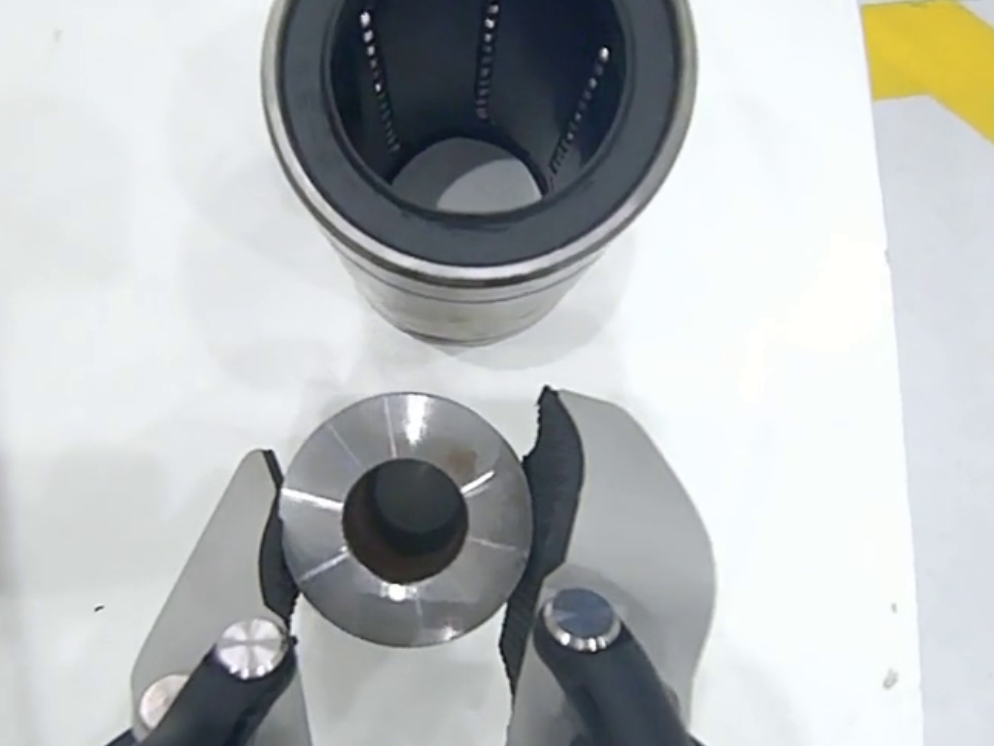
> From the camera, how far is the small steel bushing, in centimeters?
10
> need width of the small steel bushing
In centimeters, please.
3
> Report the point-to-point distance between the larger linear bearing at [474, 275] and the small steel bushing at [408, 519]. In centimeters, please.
4
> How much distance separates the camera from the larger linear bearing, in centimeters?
9
